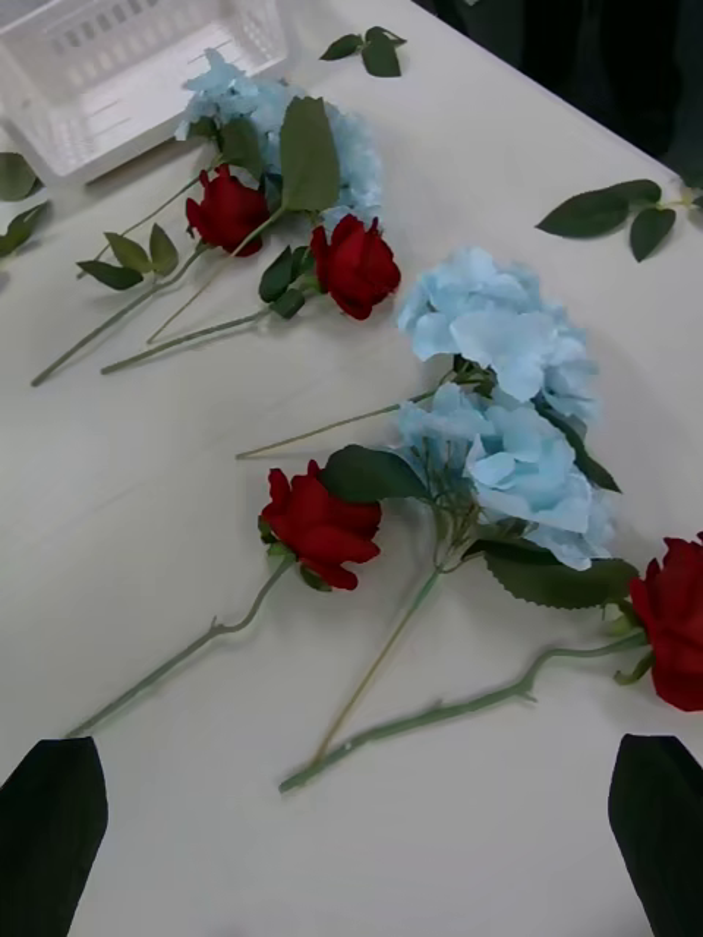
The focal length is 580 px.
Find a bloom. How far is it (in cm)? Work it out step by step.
Pixel: (322, 532)
Edge pixels: (269, 487), (372, 557)
Size in pixels = √((372 − 269)² + (557 − 487)²) = 125 px
Actual size ≈ 8.4 cm
Depth = focal length × actual size ÷ size in pixels = 580 × 8.4 ÷ 125 = 39.0 cm
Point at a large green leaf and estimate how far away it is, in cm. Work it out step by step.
Pixel: (350, 473)
Edge pixels: (321, 474), (415, 474)
Size in pixels = 415 − 321 = 94 px
Actual size ≈ 6.2 cm
Depth = focal length × actual size ÷ size in pixels = 580 × 6.2 ÷ 94 = 38.3 cm
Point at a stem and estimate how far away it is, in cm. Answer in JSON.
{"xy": [526, 684], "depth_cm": 35.8}
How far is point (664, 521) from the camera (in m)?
0.38
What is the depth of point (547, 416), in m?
0.35
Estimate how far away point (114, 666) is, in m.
0.43
